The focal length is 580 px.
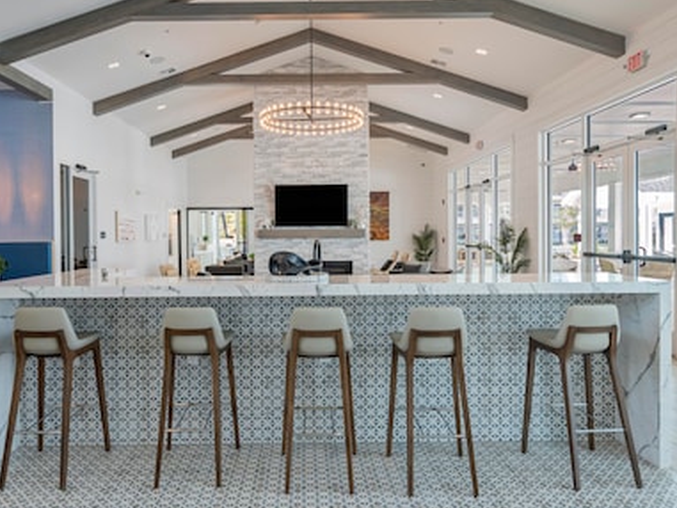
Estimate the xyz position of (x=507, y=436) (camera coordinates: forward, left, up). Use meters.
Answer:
(3.72, -1.04, -1.13)

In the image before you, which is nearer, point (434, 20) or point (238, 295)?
point (238, 295)

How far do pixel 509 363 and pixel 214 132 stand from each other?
11.4m

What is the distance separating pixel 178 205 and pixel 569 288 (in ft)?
39.3

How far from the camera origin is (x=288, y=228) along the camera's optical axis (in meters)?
9.92

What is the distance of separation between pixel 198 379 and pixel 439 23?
548 centimetres

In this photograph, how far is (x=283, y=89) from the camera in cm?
1011

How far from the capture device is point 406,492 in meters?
2.96

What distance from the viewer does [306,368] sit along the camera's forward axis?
3649 millimetres

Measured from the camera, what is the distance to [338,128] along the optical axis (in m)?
7.89

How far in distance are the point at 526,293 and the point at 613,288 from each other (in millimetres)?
432

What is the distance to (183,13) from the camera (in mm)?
5958

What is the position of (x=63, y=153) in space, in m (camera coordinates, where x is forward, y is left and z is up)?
(7.42, 3.61, 1.32)

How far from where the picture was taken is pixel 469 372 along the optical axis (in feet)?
12.1

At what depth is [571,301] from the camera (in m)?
3.71

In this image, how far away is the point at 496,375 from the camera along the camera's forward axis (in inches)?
146

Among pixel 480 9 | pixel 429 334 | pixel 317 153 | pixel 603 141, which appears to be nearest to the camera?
pixel 429 334

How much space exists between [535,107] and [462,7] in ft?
10.9

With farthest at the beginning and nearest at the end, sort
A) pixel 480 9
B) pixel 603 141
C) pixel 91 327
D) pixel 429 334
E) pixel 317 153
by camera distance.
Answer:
pixel 317 153, pixel 603 141, pixel 480 9, pixel 91 327, pixel 429 334

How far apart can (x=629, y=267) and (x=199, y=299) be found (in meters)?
5.38

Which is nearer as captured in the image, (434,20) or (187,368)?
(187,368)

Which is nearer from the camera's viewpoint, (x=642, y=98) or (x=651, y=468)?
(x=651, y=468)

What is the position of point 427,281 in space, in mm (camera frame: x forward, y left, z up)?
(3294, -491, -151)
